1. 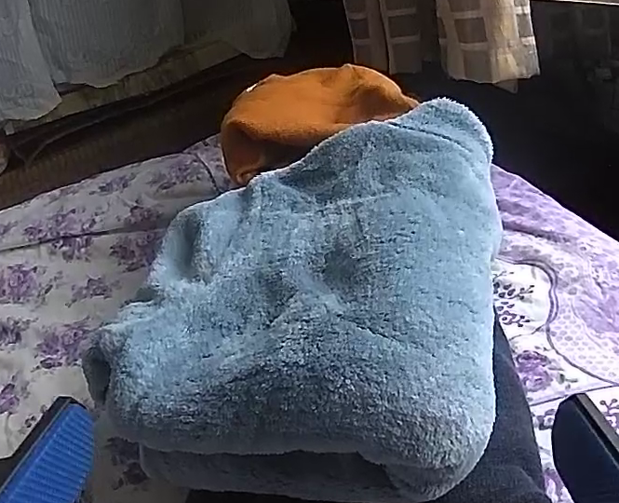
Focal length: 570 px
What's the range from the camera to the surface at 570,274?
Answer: About 40.3 centimetres.
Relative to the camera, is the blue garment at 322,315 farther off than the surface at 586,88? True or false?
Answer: False.
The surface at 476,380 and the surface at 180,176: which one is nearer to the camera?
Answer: The surface at 476,380.
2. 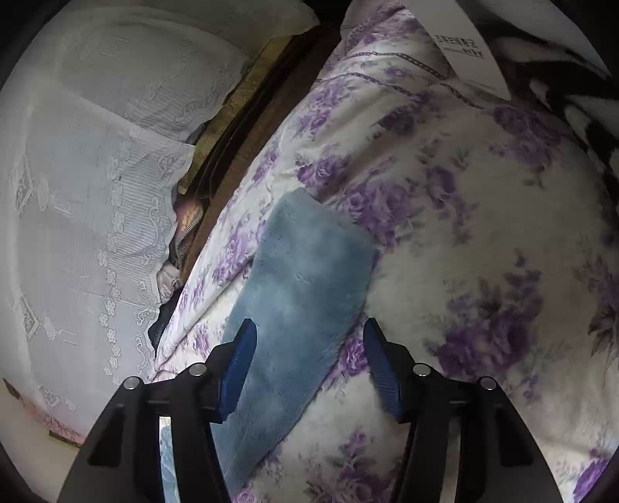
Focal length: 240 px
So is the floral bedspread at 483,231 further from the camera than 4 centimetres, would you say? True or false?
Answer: True.
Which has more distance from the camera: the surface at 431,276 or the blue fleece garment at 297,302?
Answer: The blue fleece garment at 297,302.
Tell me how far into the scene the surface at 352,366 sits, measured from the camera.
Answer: About 10.5 centimetres.
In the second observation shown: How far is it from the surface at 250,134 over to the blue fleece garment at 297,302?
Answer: About 41.8 centimetres.
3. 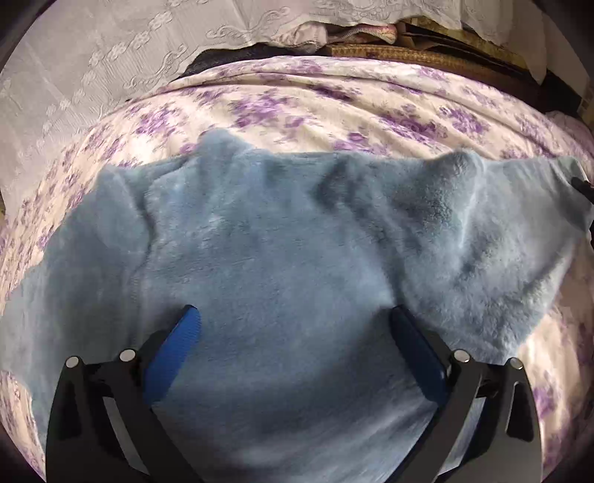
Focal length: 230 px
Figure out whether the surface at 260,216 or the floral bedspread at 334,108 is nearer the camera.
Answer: The surface at 260,216.
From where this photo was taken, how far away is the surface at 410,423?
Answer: About 7.0 centimetres.
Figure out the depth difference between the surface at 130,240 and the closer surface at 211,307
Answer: About 2.5 centimetres.
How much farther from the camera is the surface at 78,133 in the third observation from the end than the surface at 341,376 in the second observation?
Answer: 78.2 centimetres.
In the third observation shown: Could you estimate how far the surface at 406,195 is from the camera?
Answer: About 11.5 centimetres.
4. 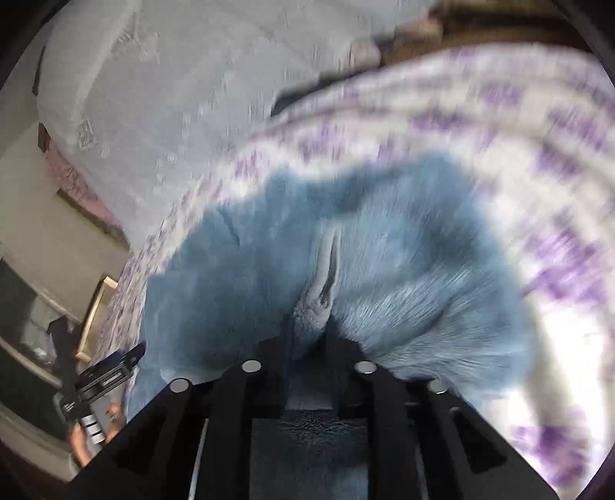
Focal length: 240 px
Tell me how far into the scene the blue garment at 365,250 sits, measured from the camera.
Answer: About 12.3 centimetres.
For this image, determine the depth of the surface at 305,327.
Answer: About 11.7 centimetres.
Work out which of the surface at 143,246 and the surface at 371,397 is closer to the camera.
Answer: The surface at 371,397.
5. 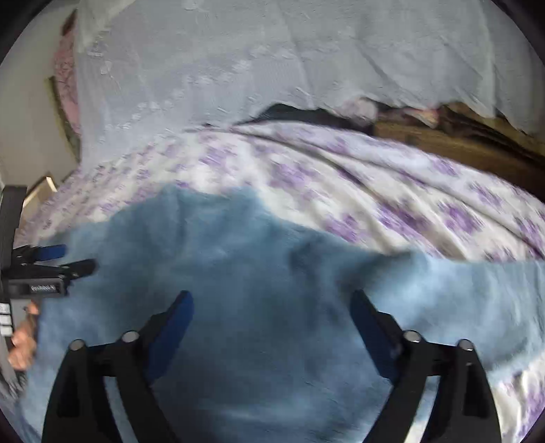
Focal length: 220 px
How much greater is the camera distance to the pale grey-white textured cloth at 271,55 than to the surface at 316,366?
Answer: About 30.9 centimetres.
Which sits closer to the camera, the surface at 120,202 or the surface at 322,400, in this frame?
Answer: The surface at 322,400.
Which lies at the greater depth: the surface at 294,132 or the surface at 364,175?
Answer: The surface at 294,132.
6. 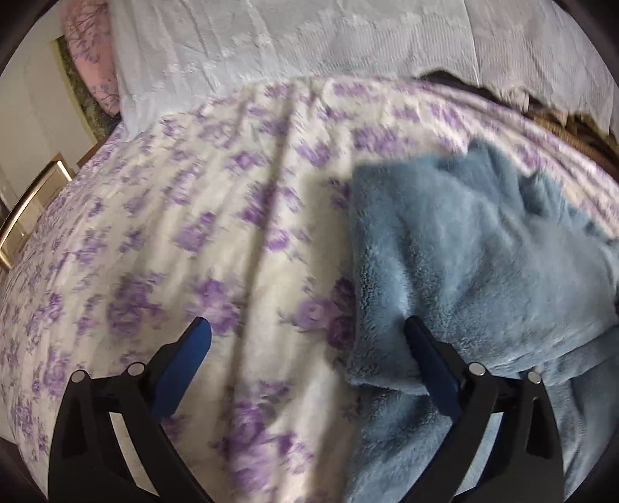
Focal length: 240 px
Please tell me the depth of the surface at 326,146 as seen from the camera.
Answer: About 24.1 centimetres.
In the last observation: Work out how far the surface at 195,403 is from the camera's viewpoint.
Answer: About 11.0 centimetres.
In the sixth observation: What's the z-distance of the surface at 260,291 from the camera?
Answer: About 14.2 centimetres.
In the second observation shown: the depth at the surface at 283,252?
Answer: About 15.3 centimetres.
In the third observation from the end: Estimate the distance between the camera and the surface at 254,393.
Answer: About 7.0 centimetres.
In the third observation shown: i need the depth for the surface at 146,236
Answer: About 13.5 centimetres.
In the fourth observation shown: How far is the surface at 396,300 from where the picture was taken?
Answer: About 10.0 centimetres.
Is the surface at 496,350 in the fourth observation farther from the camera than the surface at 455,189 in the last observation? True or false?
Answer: False.
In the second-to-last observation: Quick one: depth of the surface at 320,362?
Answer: About 10.4 centimetres.
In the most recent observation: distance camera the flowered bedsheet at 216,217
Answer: About 19.9 centimetres.
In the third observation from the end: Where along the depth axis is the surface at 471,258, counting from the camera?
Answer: About 8.8 centimetres.
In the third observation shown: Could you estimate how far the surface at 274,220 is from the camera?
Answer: About 13.5 centimetres.
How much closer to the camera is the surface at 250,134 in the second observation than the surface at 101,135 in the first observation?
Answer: 47.6 centimetres.
